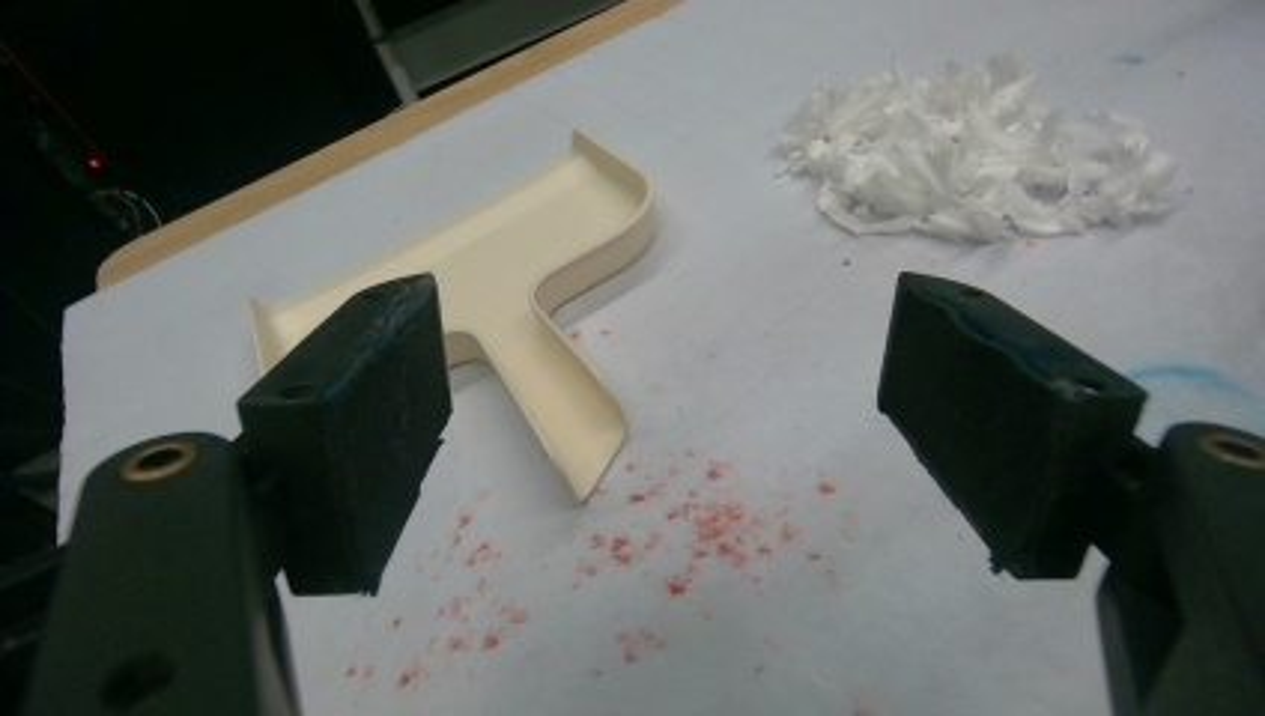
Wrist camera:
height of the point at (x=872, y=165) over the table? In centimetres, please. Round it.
0
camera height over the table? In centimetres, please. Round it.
17
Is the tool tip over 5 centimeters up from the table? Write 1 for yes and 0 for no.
1
